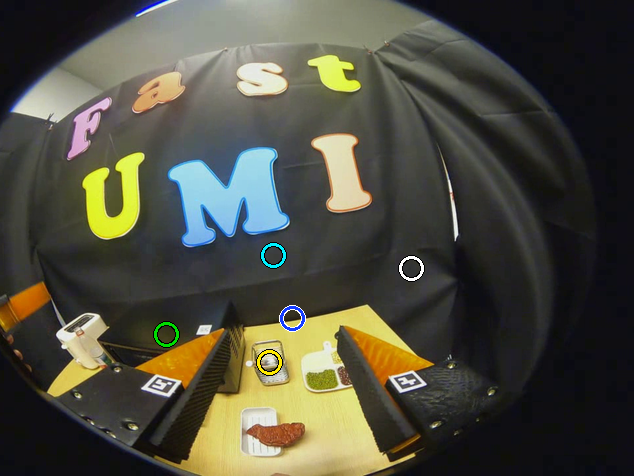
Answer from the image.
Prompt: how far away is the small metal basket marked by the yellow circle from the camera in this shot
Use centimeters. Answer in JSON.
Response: {"estimate_cm": 41.2}

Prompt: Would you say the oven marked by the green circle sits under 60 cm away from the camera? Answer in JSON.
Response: {"estimate": true}

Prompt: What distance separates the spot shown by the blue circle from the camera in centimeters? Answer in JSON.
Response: {"estimate_cm": 66.8}

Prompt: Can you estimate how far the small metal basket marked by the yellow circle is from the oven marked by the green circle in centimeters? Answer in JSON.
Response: {"estimate_cm": 25.7}

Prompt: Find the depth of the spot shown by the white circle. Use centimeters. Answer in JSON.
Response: {"estimate_cm": 70.4}

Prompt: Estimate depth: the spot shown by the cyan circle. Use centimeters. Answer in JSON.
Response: {"estimate_cm": 62.5}

